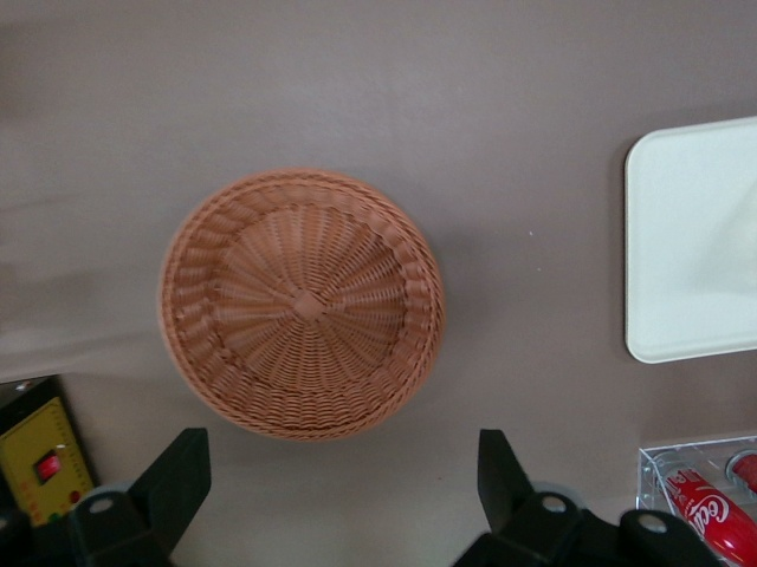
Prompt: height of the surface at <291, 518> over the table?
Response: 0mm

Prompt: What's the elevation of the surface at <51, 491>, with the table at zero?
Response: 70mm

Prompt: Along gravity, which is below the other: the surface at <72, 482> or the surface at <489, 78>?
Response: the surface at <489, 78>

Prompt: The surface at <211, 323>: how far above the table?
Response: 15mm

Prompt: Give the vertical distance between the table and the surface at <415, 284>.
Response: 33mm

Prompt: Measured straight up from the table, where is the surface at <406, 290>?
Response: 20mm

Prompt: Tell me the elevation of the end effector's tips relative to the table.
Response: 360mm

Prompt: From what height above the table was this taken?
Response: 505mm

